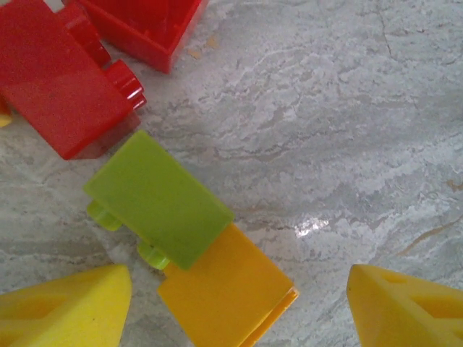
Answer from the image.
Query: Which would be the incorrect pick if the instruction was 'take the one on the left in this view', the green brick at (155,199) or the orange brick at (225,290)?
Options: the green brick | the orange brick
Result: the orange brick
Query: If this image were shown on a transparent display and viewed from its back, is the orange brick at (225,290) to the right or left of the green brick at (155,199)?
Options: left | right
Result: left
Query: If this picture were rotated 90 degrees counterclockwise, which of the green brick at (155,199) or the orange brick at (225,290) would be further left?
Options: the green brick | the orange brick
Result: the green brick
Query: Discarding the one that sits higher in the picture, which of the red brick at (61,95) or the green brick at (155,199) is kept?
Options: the green brick | the red brick
Result: the green brick
